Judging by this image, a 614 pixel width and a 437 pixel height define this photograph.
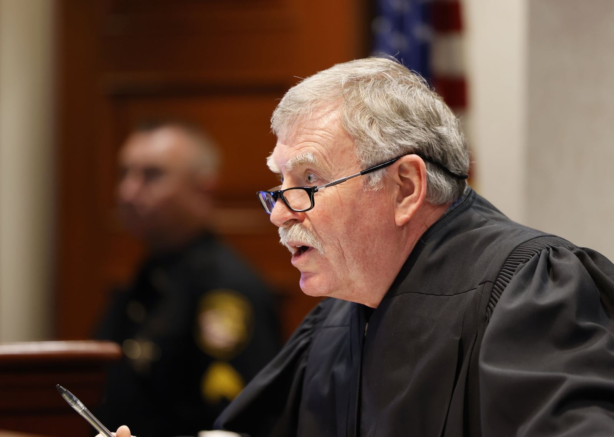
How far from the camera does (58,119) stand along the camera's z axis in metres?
8.61

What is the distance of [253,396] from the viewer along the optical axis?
351 centimetres

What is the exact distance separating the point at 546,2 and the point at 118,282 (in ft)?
12.3

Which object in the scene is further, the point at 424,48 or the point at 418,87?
the point at 424,48

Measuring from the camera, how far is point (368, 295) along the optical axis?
10.1 ft

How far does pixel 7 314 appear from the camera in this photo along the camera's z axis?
845 cm

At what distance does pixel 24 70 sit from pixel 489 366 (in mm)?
6549

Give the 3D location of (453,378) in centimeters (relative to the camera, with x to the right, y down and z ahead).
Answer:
(25, 27, 261)

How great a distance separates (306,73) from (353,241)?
5.00 metres

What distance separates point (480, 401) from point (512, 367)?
0.35ft

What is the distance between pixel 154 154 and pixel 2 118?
4.97 feet

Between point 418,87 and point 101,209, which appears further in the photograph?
point 101,209

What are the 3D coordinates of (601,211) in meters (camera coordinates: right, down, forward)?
(1.00, -0.03, 5.20)

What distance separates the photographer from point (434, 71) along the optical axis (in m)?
6.49

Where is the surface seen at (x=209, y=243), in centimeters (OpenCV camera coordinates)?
(-46, 12, 723)

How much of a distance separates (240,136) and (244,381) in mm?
2023

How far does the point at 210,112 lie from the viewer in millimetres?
8156

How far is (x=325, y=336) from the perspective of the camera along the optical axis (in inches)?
137

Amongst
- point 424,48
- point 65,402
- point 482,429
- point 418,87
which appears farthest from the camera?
point 424,48

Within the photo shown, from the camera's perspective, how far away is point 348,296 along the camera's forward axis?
123 inches

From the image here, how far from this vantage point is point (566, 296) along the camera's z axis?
2377 mm

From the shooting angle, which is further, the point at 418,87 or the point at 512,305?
the point at 418,87

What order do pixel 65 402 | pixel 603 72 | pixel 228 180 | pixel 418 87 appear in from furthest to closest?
pixel 228 180
pixel 603 72
pixel 65 402
pixel 418 87
